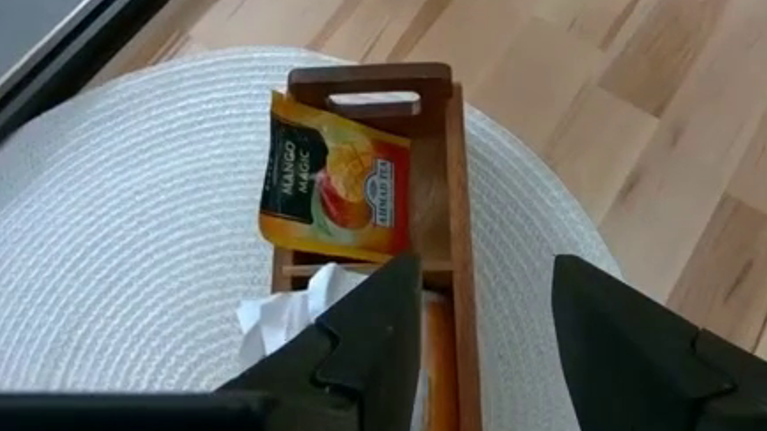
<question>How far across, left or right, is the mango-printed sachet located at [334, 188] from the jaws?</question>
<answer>5.8 cm left</answer>
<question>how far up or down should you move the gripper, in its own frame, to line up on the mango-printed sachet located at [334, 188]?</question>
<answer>3.1 cm down</answer>
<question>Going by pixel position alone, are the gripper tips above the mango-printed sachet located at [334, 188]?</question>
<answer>no</answer>
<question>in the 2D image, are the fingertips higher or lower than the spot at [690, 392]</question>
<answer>higher</answer>
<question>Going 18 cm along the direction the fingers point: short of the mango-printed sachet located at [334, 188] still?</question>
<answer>no</answer>
